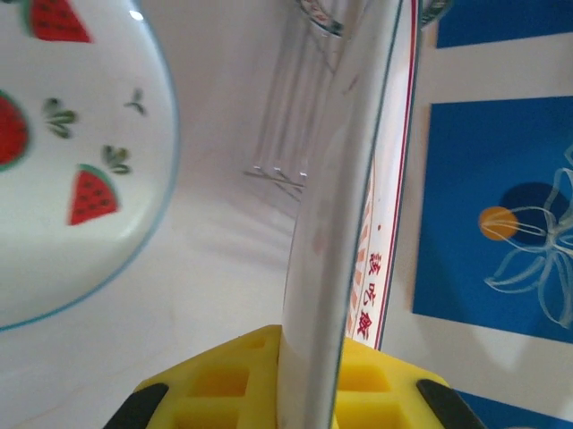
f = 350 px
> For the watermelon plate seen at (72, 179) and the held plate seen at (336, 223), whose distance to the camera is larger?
watermelon plate
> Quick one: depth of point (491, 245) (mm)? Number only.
633
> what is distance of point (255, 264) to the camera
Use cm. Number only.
39.8
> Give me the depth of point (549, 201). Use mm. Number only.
599
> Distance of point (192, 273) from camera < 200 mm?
nope
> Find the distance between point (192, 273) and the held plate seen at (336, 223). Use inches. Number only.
10.8
